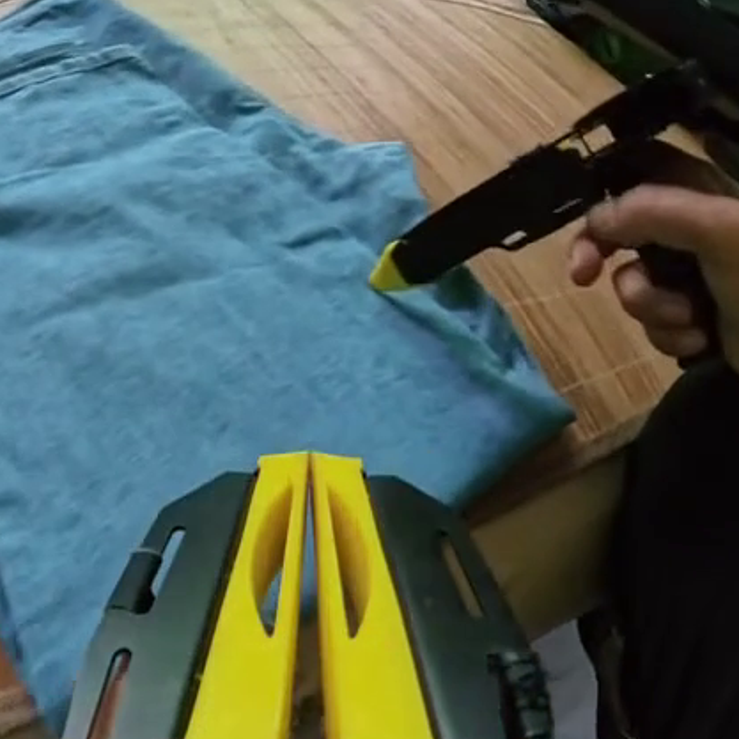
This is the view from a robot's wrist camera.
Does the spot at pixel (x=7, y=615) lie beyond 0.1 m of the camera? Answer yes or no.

Yes

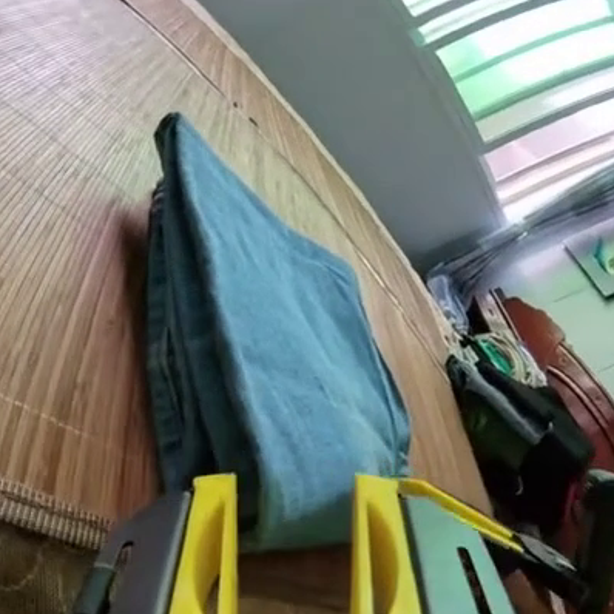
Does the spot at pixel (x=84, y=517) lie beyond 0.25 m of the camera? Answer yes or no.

No

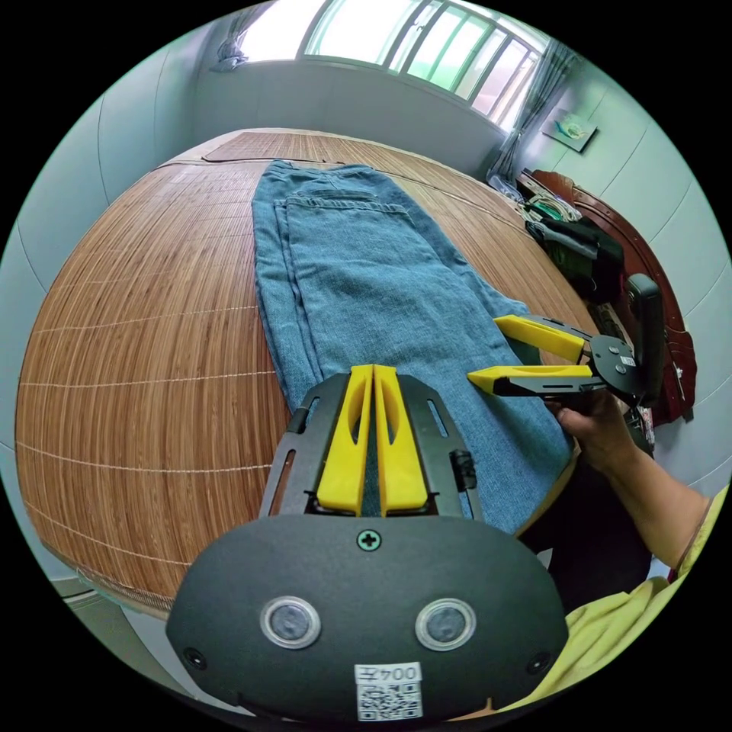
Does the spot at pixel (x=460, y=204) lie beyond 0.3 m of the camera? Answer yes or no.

Yes

